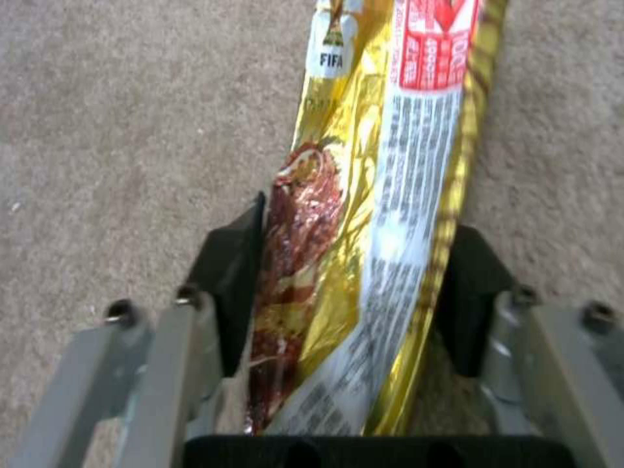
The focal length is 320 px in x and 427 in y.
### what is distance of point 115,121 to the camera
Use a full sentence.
From the look of it, point 115,121 is 157 millimeters from the camera.

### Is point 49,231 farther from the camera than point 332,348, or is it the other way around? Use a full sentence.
Ranking point 49,231 and point 332,348 by depth, the farther comes out as point 49,231.

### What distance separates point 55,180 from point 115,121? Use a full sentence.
The straight-line distance between point 55,180 and point 115,121 is 35 millimeters.

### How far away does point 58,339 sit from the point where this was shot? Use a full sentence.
In camera coordinates, point 58,339 has a depth of 133 millimeters.

